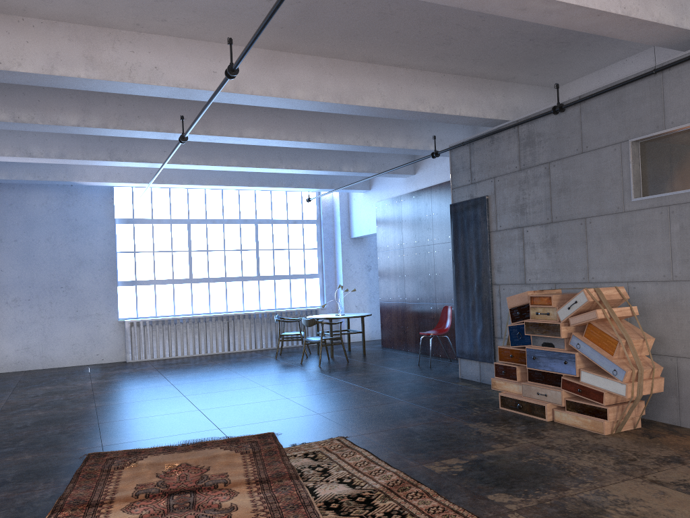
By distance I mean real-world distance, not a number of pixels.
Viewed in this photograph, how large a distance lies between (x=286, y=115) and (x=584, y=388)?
211 inches

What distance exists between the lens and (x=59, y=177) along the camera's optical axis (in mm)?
10606

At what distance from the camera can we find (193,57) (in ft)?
19.7

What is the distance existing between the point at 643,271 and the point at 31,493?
18.3 ft

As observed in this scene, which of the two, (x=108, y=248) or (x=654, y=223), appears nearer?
(x=654, y=223)

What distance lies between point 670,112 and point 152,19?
15.9 feet

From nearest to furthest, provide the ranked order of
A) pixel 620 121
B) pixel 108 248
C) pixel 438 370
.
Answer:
pixel 620 121 → pixel 438 370 → pixel 108 248

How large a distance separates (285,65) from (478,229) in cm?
330

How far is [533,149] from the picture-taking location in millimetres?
7086

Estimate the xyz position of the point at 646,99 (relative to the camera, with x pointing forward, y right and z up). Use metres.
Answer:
(5.67, 2.62, 1.64)

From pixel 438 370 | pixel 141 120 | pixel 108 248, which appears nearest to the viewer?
pixel 141 120

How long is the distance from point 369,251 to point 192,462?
10.0 meters

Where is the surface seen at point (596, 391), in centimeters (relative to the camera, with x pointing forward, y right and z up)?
(537, 204, -108)

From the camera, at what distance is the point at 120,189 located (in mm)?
12634

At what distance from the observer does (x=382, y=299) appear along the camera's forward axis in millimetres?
12922

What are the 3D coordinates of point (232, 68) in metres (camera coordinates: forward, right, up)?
(4.88, -1.13, 1.66)

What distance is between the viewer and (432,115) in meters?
7.39

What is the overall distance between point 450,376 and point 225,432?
3856 mm

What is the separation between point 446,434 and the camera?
18.3 ft

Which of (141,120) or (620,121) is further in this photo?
(141,120)

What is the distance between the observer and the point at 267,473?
4.52 meters

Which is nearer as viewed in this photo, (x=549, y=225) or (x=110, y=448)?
(x=110, y=448)

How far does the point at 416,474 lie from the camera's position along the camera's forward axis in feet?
14.6
